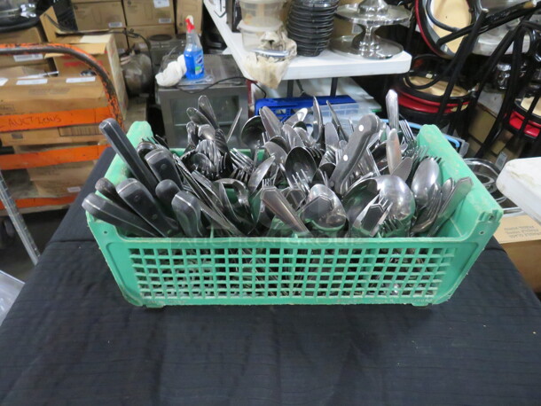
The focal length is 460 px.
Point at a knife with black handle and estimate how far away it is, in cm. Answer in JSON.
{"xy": [128, 152], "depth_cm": 60.6}
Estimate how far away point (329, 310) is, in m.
0.694
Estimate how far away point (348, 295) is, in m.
0.687
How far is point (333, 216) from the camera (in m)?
0.611
